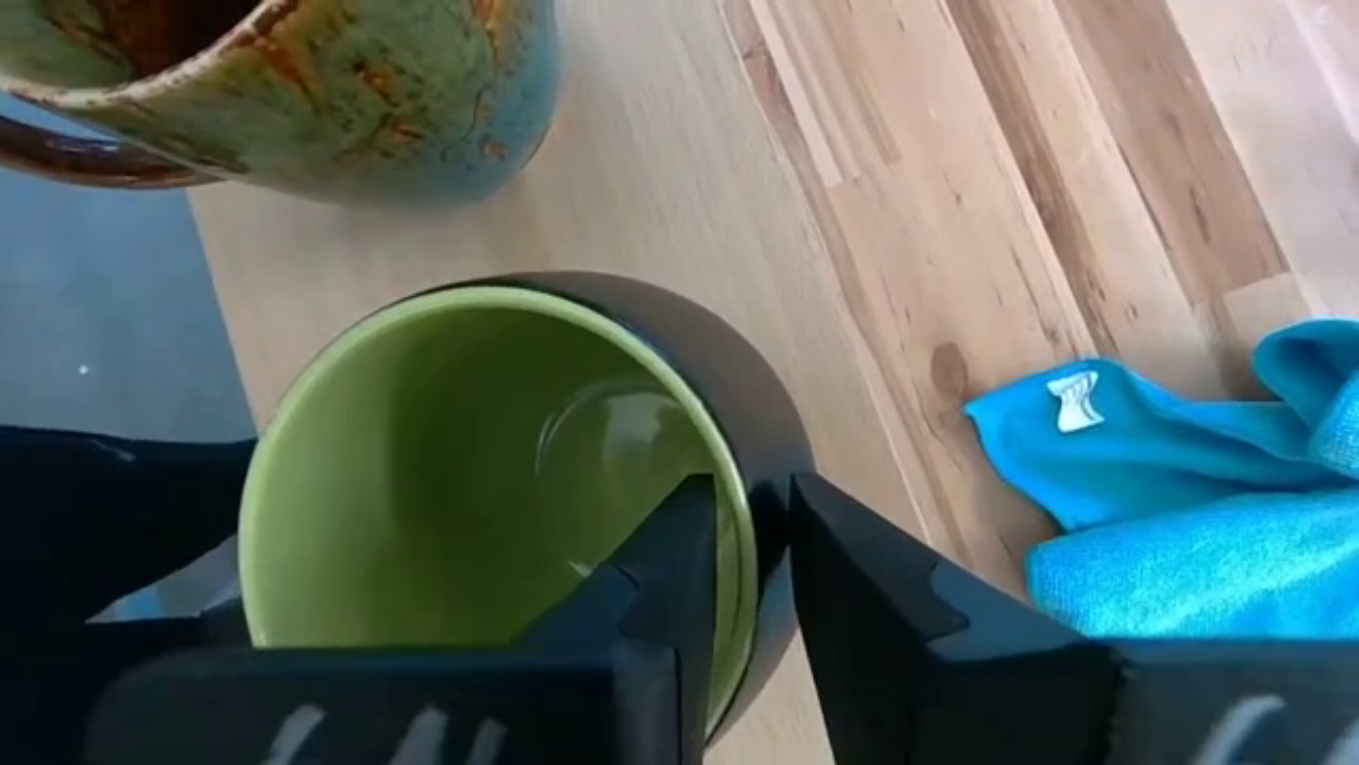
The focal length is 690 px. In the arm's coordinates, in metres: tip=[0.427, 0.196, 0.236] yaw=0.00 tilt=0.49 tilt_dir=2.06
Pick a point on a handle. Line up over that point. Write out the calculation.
Handle: at (64, 158)
Going straight down, the gripper lands at: (760, 502)
Offset right in the image ≈ -0.184 m
Offset up in the image ≈ 0.082 m
Image right, in the arm's axes = (cos(yaw), sin(yaw)) = (cos(0.00), sin(0.00)) = (1.000, 0.000)
Image up, in the arm's axes = (-sin(yaw), cos(yaw)) = (0.000, 1.000)
Move = offset right × image right + offset up × image up = -0.184 × (1.000, 0.000) + 0.082 × (0.000, 1.000) = (-0.184, 0.082) m
Target = tip + move = (0.427, 0.196) + (-0.184, 0.082) = (0.243, 0.278) m
Length of the move = √((-0.184)² + 0.082²) = 0.201 m
Lined up before the move (within 0.02 m)? 0.201 ≥ 0.02, so no
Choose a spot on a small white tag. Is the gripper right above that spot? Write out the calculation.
Small white tag: at (1073, 389)
Going straight down, the gripper lands at: (760, 502)
Offset right in the image ≈ 0.110 m
Offset up in the image ≈ 0.030 m
Image right, in the arm's axes = (cos(yaw), sin(yaw)) = (cos(0.00), sin(0.00)) = (1.000, 0.000)
Image up, in the arm's axes = (-sin(yaw), cos(yaw)) = (0.000, 1.000)
Move = offset right × image right + offset up × image up = 0.110 × (1.000, 0.000) + 0.030 × (0.000, 1.000) = (0.110, 0.030) m
Target = tip + move = (0.427, 0.196) + (0.110, 0.030) = (0.537, 0.226) m
Length of the move = √(0.110² + 0.030²) = 0.114 m
Lined up (within 0.02 m)? 0.114 ≥ 0.02, so no
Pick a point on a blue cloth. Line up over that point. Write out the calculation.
Blue cloth: at (1196, 491)
Going straight down, the gripper lands at: (760, 502)
Offset right in the image ≈ 0.158 m
Offset up in the image ≈ -0.016 m
Image right, in the arm's axes = (cos(yaw), sin(yaw)) = (cos(0.00), sin(0.00)) = (1.000, 0.000)
Image up, in the arm's axes = (-sin(yaw), cos(yaw)) = (0.000, 1.000)
Move = offset right × image right + offset up × image up = 0.158 × (1.000, 0.000) + (-0.016) × (0.000, 1.000) = (0.158, -0.016) m
Target = tip + move = (0.427, 0.196) + (0.158, -0.016) = (0.585, 0.180) m
Length of the move = √(0.158² + (-0.016)²) = 0.159 m
Lined up before the move (within 0.02 m)? 0.159 ≥ 0.02, so no
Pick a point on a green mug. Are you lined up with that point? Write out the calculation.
Green mug: at (506, 413)
Going straight down, the gripper lands at: (760, 502)
Offset right in the image ≈ -0.060 m
Offset up in the image ≈ 0.015 m
Image right, in the arm's axes = (cos(yaw), sin(yaw)) = (cos(0.00), sin(0.00)) = (1.000, 0.000)
Image up, in the arm's axes = (-sin(yaw), cos(yaw)) = (0.000, 1.000)
Move = offset right × image right + offset up × image up = -0.060 × (1.000, 0.000) + 0.015 × (0.000, 1.000) = (-0.060, 0.015) m
Target = tip + move = (0.427, 0.196) + (-0.060, 0.015) = (0.367, 0.211) m
Length of the move = √((-0.060)² + 0.015²) = 0.062 m
Lined up (within 0.02 m)? 0.062 ≥ 0.02, so no
